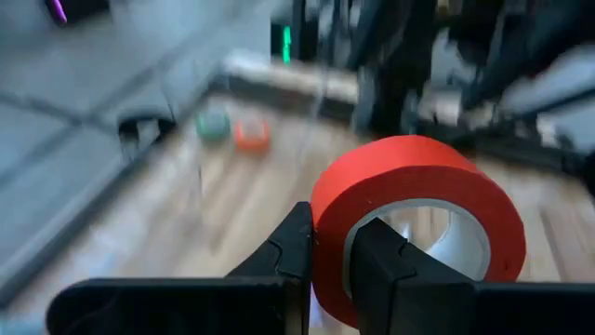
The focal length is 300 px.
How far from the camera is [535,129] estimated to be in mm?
620

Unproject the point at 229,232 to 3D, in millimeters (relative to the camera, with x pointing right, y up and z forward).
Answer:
(-100, -87, 427)

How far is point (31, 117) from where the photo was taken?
192.7cm

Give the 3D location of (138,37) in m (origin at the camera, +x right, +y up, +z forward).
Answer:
(-1.531, 1.260, 2.826)

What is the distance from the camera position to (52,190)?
5.019ft

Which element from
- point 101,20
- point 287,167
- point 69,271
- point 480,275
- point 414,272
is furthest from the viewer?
point 101,20

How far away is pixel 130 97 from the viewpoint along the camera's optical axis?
214.8 cm

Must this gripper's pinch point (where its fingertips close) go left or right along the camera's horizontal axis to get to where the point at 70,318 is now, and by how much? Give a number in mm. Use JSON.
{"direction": "left", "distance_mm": 37}

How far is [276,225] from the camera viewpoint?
44.0cm

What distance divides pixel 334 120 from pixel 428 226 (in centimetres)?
28.3

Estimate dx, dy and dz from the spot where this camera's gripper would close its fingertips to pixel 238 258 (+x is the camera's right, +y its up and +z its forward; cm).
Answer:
(-9.1, -9.7, 29.0)

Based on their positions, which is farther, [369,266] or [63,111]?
[63,111]

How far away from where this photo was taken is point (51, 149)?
1740 millimetres

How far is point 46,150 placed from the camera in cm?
173.2

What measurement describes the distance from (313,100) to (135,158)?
0.37 meters

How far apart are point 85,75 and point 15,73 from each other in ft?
1.69

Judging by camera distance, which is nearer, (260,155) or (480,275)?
(480,275)

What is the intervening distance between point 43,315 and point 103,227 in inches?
4.65

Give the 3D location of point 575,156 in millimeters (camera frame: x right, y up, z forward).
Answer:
(524, 26, 566)

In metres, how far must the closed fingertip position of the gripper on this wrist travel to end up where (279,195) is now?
0.37

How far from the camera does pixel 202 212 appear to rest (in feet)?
1.47

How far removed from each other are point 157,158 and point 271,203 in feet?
0.72

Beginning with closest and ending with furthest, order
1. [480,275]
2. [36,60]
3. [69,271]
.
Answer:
1. [480,275]
2. [69,271]
3. [36,60]

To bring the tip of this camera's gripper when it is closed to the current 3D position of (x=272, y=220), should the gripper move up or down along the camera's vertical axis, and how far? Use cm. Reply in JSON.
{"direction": "down", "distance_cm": 5.4}

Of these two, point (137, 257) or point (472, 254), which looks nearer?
point (472, 254)

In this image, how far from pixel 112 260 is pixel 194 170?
6.99 inches

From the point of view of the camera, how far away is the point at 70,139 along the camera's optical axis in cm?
180.8
